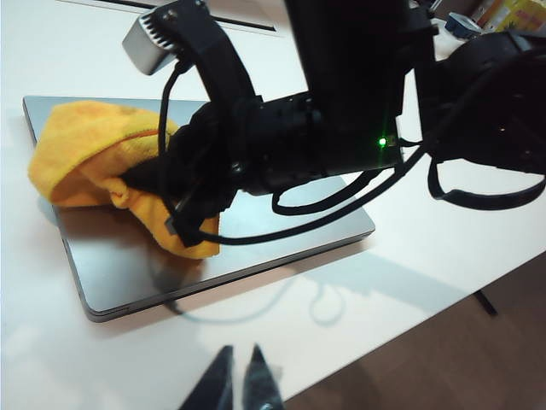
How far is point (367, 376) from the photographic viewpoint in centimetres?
119.8

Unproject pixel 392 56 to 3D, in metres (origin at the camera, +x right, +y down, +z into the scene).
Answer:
(0.057, -0.077, 0.200)

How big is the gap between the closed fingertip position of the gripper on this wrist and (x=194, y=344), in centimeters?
23.1

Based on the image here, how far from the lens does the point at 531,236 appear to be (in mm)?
677

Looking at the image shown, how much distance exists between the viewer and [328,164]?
0.786 feet

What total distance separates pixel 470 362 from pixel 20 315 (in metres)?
1.544

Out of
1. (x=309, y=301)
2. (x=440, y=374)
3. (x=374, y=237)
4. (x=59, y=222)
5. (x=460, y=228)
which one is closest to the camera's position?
(x=59, y=222)

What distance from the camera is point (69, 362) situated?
263 mm

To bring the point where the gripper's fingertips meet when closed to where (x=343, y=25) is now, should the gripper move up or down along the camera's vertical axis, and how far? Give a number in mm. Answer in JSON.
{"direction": "up", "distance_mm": 126}

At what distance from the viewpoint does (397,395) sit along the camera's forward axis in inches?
47.32

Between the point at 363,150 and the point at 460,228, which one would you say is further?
the point at 460,228

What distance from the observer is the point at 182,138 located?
9.98 inches

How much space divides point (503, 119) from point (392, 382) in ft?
3.963

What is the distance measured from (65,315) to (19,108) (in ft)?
0.719

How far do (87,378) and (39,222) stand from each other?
13.2 centimetres

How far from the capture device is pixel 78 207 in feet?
1.035

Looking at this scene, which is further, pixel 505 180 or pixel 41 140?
pixel 505 180

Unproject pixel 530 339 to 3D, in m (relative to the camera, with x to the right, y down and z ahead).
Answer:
(1.083, 0.578, 1.683)

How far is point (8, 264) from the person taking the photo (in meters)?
0.284

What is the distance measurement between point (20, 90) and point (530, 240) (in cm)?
76.0

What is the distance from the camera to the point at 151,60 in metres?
0.219

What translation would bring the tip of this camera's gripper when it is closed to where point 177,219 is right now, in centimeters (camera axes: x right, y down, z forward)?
(-5.1, -3.0, 13.4)

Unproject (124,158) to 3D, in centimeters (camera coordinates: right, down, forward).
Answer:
(-11.3, -3.4, 28.1)

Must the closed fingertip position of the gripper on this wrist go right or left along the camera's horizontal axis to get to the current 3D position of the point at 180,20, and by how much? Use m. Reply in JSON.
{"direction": "left", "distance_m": 0.047}

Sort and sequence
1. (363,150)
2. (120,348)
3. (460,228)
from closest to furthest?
(363,150)
(120,348)
(460,228)

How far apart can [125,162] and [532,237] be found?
683 mm

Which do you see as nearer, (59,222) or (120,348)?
(120,348)
